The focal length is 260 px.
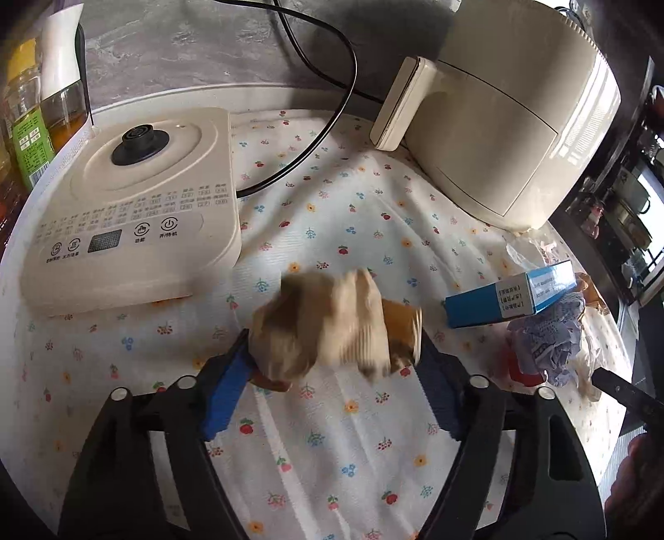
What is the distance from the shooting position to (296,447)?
0.094 meters

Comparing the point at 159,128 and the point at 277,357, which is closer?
the point at 277,357

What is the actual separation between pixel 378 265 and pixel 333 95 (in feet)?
0.824

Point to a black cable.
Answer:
[355,68]

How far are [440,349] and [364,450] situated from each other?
0.076 metres

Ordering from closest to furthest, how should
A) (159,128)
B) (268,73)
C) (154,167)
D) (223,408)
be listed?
(223,408) < (154,167) < (159,128) < (268,73)

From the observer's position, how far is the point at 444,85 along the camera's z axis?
0.184m

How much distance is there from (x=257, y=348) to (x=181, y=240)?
0.072m

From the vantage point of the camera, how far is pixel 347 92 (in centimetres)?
17.9

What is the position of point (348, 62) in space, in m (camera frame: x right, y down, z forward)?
(0.023, -0.264, 0.254)

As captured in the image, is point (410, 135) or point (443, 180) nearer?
point (443, 180)

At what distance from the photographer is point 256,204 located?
0.574 feet

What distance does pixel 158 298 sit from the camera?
0.107m

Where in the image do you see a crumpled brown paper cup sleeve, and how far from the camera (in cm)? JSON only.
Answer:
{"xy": [328, 324], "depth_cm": 8.0}

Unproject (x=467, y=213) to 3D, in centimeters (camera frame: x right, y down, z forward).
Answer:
(14.2, -5.5, 23.6)

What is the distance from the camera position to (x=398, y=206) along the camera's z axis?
214mm

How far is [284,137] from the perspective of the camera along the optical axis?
23.6 cm

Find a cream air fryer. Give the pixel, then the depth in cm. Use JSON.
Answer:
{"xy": [506, 125], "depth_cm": 15.8}

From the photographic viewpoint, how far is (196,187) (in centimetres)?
14.1

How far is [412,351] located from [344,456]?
0.063 m
